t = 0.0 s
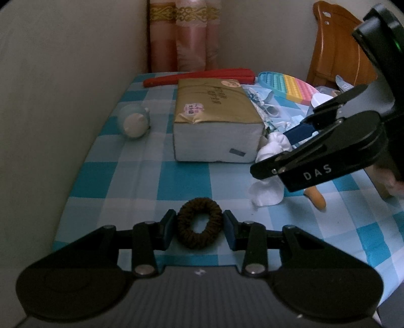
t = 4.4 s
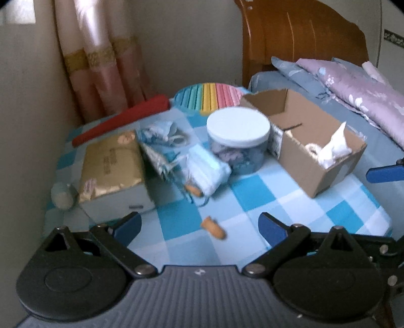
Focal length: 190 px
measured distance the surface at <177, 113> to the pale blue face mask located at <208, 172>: 25.0 cm
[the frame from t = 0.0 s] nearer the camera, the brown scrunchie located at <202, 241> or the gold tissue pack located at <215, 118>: The brown scrunchie
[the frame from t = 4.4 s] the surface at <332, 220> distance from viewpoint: 21.7 cm
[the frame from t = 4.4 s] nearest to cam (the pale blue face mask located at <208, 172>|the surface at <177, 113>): The pale blue face mask located at <208, 172>
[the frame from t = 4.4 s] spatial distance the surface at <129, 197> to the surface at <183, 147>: 16.2 cm
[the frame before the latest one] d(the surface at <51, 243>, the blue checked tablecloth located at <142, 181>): 12.3 cm
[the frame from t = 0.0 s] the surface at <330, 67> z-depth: 83.9 cm
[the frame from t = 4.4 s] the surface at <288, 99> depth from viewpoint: 38.6 cm
